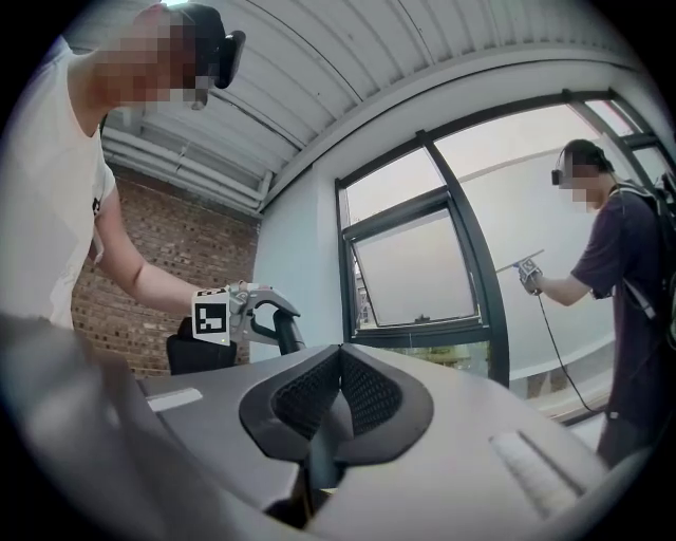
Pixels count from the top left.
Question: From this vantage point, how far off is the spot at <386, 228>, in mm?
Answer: around 1165 mm

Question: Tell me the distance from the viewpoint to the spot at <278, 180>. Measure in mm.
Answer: around 1688 mm

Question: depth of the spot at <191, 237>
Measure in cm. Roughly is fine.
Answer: around 131 cm

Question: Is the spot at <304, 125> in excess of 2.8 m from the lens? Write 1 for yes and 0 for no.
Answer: 0

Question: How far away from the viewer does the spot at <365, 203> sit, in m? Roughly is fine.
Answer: around 1.38 m

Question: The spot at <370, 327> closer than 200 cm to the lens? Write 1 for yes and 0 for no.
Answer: 1

